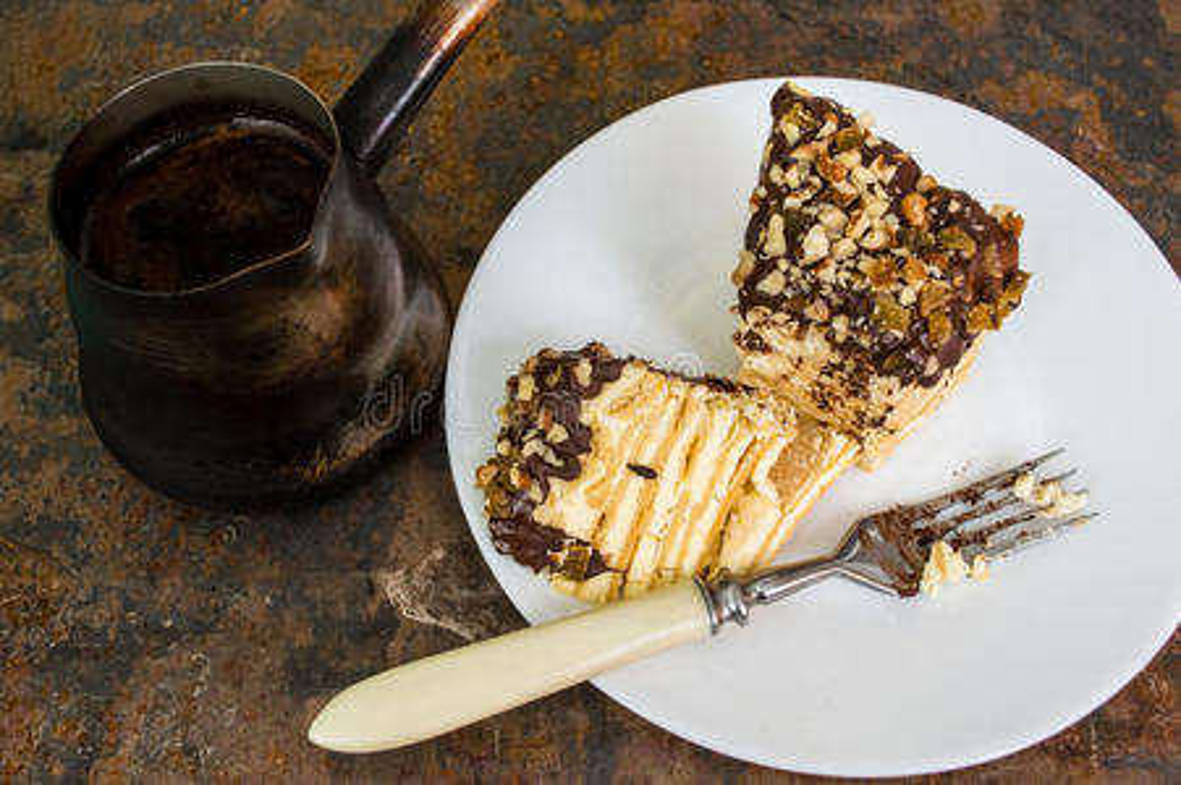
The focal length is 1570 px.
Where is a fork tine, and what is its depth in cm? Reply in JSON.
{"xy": [980, 485], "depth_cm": 38.1}
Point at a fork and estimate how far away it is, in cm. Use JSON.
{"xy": [671, 616], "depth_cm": 34.8}
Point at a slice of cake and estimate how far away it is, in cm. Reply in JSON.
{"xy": [865, 276], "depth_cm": 35.8}
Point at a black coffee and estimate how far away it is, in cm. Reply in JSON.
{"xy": [202, 197], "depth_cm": 35.9}
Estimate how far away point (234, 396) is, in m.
0.350
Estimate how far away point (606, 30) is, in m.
0.467
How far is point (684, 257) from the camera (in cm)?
41.3
